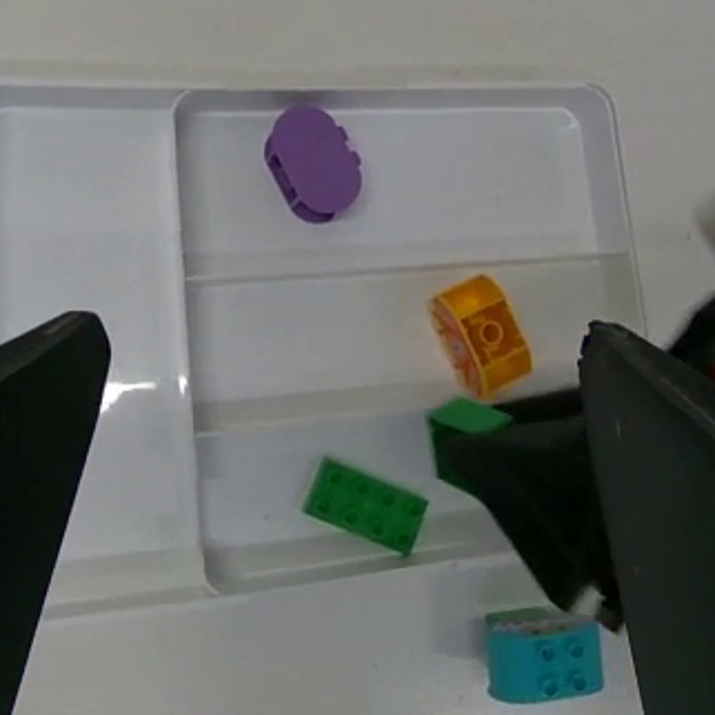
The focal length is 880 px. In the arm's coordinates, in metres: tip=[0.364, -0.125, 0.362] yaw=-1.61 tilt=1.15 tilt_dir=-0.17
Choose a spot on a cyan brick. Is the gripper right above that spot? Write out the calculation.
Cyan brick: at (545, 653)
Where the gripper would land: (187, 417)
Gap right in the image ≈ 0.183 m
Gap up in the image ≈ -0.117 m
Image right, in the arm's axes = (cos(yaw), sin(yaw)) = (cos(-1.61), sin(-1.61)) = (-0.039, -0.999)
Image up, in the arm's axes = (-sin(yaw), cos(yaw)) = (0.999, -0.039)
Move = gap right · image right + gap up · image up = 0.183 · (-0.039, -0.999) + (-0.117) · (0.999, -0.039) = (-0.124, -0.178) m
Target = tip + move = (0.364, -0.125) + (-0.124, -0.178) = (0.240, -0.303) m
Distance to move = √((-0.124)² + (-0.178)²) = 0.217 m
Lined up (within 0.02 m)? 0.217 ≥ 0.02, so no
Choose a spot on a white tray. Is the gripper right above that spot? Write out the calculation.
White tray: at (72, 232)
Where the gripper would land: (187, 417)
Gap right in the image ≈ -0.068 m
Gap up in the image ≈ 0.097 m
Image right, in the arm's axes = (cos(yaw), sin(yaw)) = (cos(-1.61), sin(-1.61)) = (-0.039, -0.999)
Image up, in the arm's axes = (-sin(yaw), cos(yaw)) = (0.999, -0.039)
Move = gap right · image right + gap up · image up = -0.068 · (-0.039, -0.999) + 0.097 · (0.999, -0.039) = (0.100, 0.064) m
Target = tip + move = (0.364, -0.125) + (0.100, 0.064) = (0.464, -0.061) m
Distance to move = √(0.100² + 0.064²) = 0.119 m
Lined up (within 0.02 m)? 0.119 ≥ 0.02, so no
